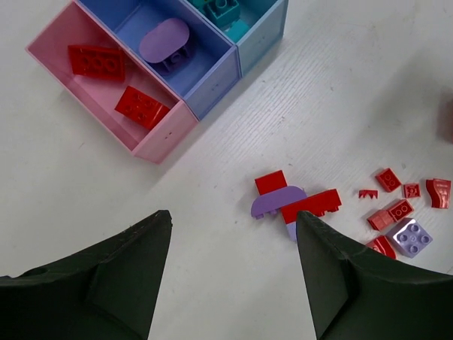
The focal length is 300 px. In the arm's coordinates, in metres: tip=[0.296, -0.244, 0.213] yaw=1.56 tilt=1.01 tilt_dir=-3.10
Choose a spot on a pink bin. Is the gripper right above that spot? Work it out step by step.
Pink bin: pixel (72, 28)
Spot straight below the gripper: (250, 218)
Offset right in the image ≈ -0.193 m
Offset up in the image ≈ 0.210 m
Image right, in the arm's axes = (cos(yaw), sin(yaw)) = (cos(1.56), sin(1.56)) = (0.011, 1.000)
Image up, in the arm's axes = (-sin(yaw), cos(yaw)) = (-1.000, 0.011)
Move = offset right * image right + offset up * image up = -0.193 * (0.011, 1.000) + 0.210 * (-1.000, 0.011) = (-0.212, -0.191) m
Target = tip + move = (0.296, -0.244) + (-0.212, -0.191) = (0.084, -0.435) m
Length of the move = sqrt((-0.212)^2 + (-0.191)^2) = 0.285 m
Lined up (within 0.02 m)? 0.285 >= 0.02, so no
